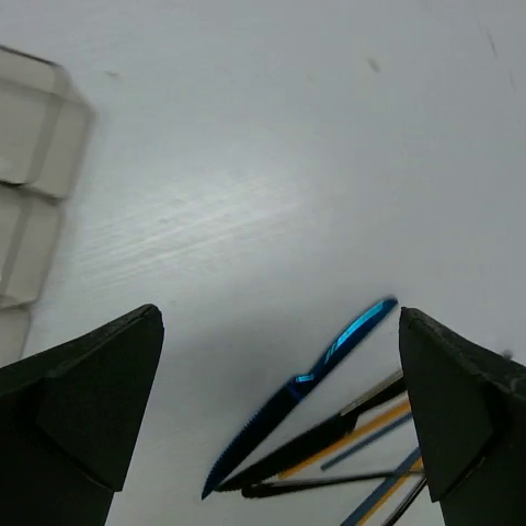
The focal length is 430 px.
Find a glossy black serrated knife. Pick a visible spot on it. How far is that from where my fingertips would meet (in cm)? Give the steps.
Where the fingertips would meet: pixel (278, 315), depth: about 14.9 cm
Glossy black serrated knife: pixel (274, 411), depth: about 33.6 cm
Forward = object depth - fingertip depth = 33.6 - 14.9 = 18.7 cm
Right of the fingertips: about -1.0 cm
Down from the fingertips: about 9.6 cm
Distance = sqrt(forward^2 + right^2 + down^2) = sqrt(18.7^2 + (-1.0)^2 + 9.6^2) = 21.0 cm
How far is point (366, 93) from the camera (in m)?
0.35
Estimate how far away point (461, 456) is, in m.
0.09
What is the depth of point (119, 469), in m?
0.12
